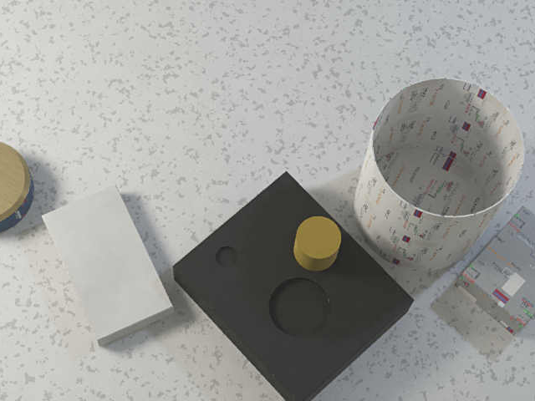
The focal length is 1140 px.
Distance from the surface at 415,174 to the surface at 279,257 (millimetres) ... 168
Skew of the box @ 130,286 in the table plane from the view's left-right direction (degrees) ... 64
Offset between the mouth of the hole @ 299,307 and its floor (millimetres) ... 5
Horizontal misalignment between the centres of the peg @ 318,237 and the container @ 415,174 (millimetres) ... 117
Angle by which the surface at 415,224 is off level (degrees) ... 89
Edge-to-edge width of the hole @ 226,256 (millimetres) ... 20
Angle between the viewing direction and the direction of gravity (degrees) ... 22
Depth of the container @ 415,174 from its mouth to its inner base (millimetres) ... 140
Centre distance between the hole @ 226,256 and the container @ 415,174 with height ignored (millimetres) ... 193
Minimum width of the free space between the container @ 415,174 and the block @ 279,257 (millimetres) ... 18
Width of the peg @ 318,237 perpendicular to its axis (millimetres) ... 39
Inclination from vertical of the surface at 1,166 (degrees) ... 90
